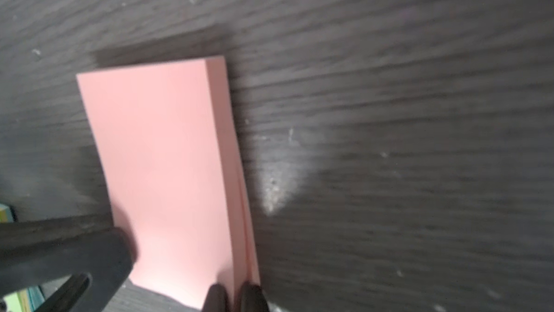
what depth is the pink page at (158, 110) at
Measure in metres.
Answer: 0.085
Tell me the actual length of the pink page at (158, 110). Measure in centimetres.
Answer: 7.4
